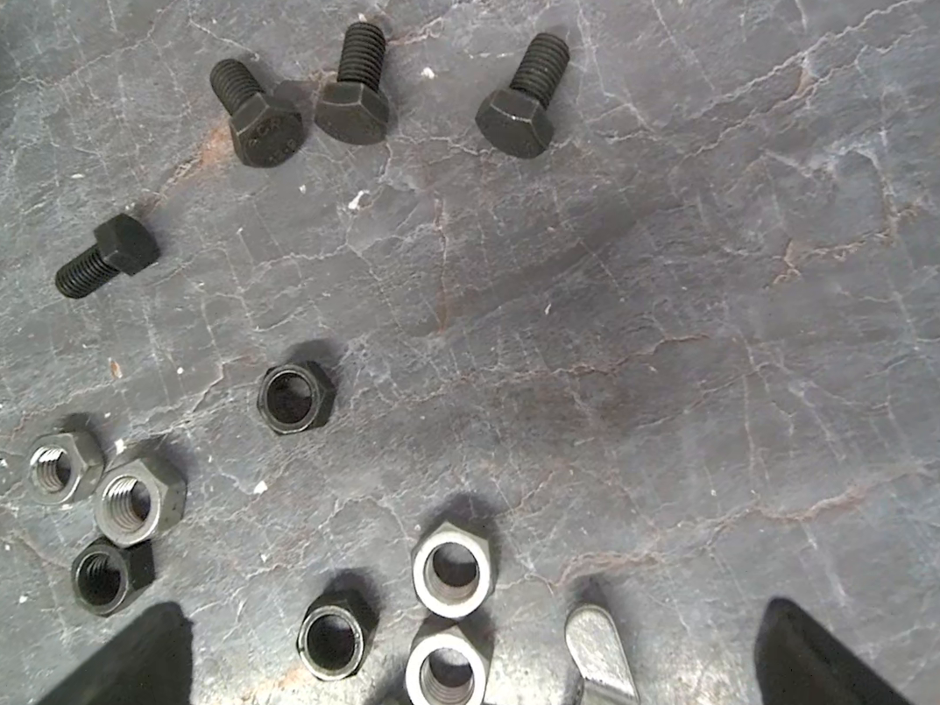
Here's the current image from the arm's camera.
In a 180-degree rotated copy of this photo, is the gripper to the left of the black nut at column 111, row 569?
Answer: yes
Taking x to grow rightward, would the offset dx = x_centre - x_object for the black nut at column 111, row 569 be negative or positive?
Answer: positive
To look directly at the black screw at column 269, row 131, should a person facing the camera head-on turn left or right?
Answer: right
